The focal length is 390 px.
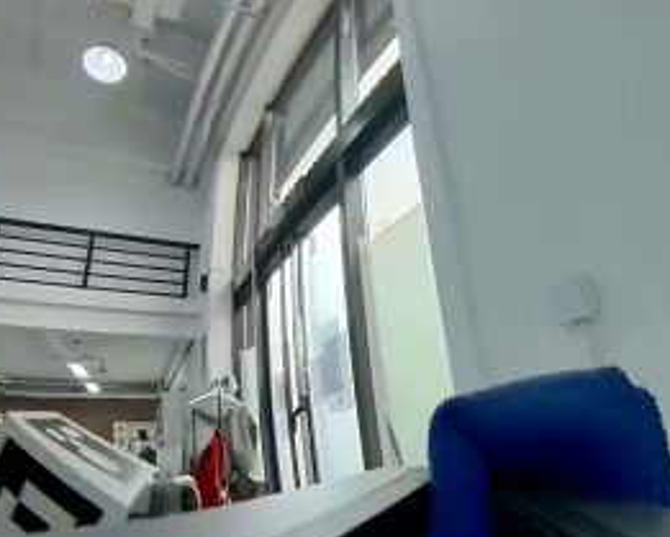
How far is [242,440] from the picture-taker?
9.896 feet

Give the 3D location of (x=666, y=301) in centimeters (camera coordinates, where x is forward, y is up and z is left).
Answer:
(46.9, -5.4, -52.1)

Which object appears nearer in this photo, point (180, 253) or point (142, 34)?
point (142, 34)

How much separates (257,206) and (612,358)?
3716mm

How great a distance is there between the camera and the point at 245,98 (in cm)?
407.3

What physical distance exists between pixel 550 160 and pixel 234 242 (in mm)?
4126

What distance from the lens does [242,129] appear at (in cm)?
451.8

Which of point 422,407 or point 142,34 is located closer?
point 422,407

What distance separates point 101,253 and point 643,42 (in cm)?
562.2

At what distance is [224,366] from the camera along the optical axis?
400.3 centimetres

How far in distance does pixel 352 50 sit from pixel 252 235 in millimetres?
2140

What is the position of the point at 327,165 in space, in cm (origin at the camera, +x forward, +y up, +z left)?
(227.6, 59.3, 5.7)

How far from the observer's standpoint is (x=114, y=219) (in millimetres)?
5034

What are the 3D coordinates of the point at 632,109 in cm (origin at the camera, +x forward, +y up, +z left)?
(54.2, 30.8, -52.4)

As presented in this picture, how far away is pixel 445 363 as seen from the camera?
4.522 feet

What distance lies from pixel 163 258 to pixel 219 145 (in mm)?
1625

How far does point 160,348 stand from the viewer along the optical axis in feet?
18.78

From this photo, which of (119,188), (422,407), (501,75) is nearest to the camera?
(501,75)

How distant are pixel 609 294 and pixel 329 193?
6.354 ft

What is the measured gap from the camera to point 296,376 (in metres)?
2.48

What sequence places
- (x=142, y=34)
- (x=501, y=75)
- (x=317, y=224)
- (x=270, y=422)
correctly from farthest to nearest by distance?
(x=142, y=34)
(x=270, y=422)
(x=317, y=224)
(x=501, y=75)

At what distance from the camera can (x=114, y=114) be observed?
16.600 feet

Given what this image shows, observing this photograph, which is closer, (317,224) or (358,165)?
(358,165)
